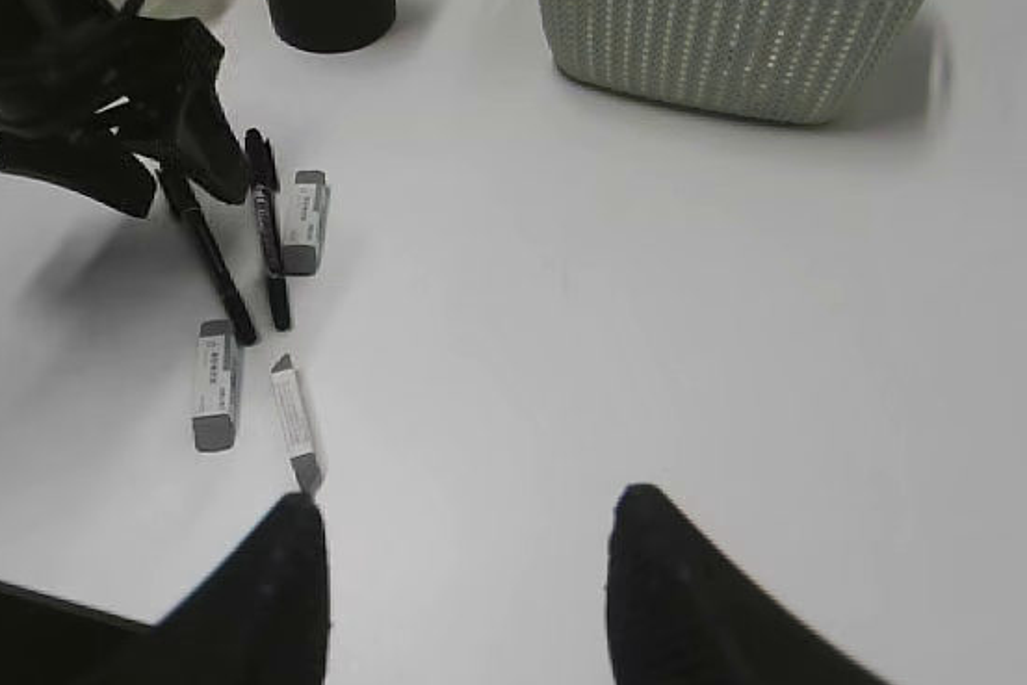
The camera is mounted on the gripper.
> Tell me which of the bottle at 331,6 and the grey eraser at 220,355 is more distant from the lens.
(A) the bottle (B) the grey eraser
A
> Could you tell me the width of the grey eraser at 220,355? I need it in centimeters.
1.8 centimeters
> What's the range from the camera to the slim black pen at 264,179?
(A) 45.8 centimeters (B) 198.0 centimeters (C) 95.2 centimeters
A
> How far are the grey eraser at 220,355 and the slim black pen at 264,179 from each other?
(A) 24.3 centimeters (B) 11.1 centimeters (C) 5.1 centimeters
B
